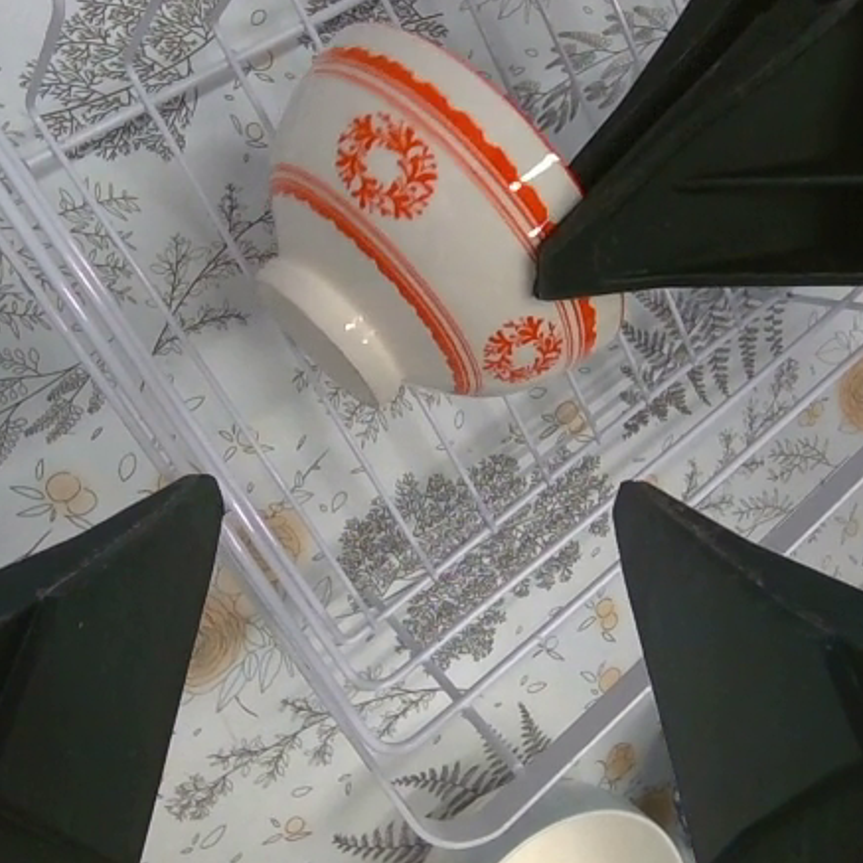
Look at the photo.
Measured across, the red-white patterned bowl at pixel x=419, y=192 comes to 9.2 centimetres.
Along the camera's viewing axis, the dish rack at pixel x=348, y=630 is 30.9 centimetres out.
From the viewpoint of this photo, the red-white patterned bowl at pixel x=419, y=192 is 16.9 centimetres away.
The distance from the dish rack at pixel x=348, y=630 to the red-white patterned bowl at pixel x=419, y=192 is 19.8 centimetres.
